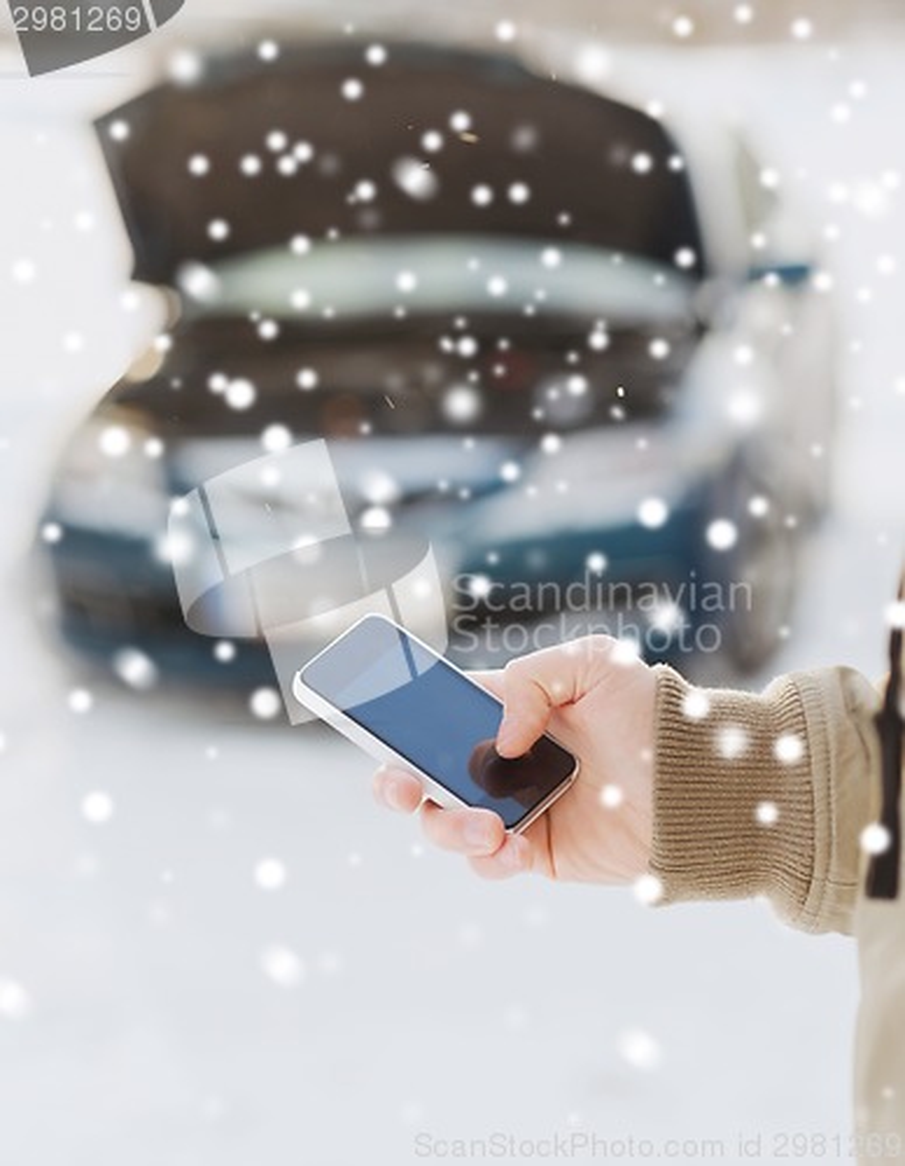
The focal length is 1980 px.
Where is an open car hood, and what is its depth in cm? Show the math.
Location: (386, 157)
Endpoints: (106, 152), (684, 176)
Span in the image = sqrt((684 - 106)**2 + (176 - 152)**2) = 578 px
Physical span ~ 141.7 cm
Distance = focal length * physical span / span in the image = 1980 * 141.7 / 578 = 485.4 cm
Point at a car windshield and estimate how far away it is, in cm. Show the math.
Location: (437, 278)
Endpoints: (180, 278), (693, 283)
Span in the image = sqrt((693 - 180)**2 + (283 - 278)**2) = 513 px
Physical span ~ 123.2 cm
Distance = focal length * physical span / span in the image = 1980 * 123.2 / 513 = 475.5 cm
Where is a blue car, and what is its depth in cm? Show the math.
Location: (462, 348)
Endpoints: (134, 271), (833, 411)
Span in the image = sqrt((833 - 134)**2 + (411 - 271)**2) = 713 px
Physical span ~ 170.3 cm
Distance = focal length * physical span / span in the image = 1980 * 170.3 / 713 = 472.9 cm
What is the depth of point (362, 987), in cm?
379.9
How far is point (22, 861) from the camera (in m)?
4.087
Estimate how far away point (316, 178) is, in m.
4.865
